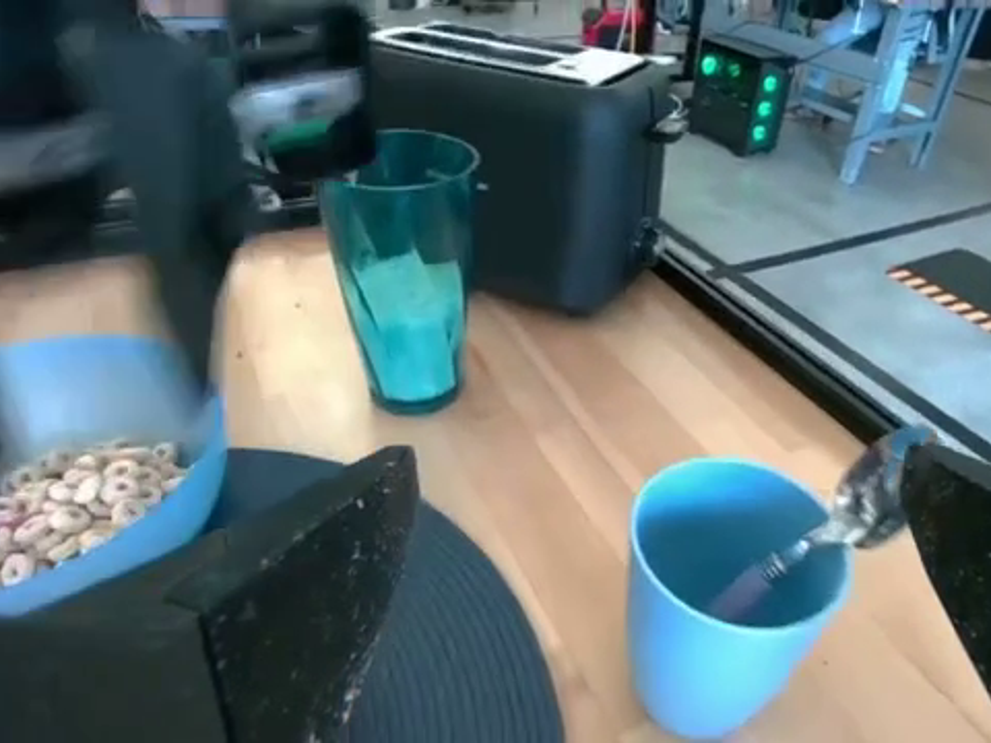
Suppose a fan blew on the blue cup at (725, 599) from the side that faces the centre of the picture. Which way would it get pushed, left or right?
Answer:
right
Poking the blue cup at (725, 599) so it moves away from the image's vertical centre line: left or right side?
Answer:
left
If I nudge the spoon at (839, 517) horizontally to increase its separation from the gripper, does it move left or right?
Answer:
right
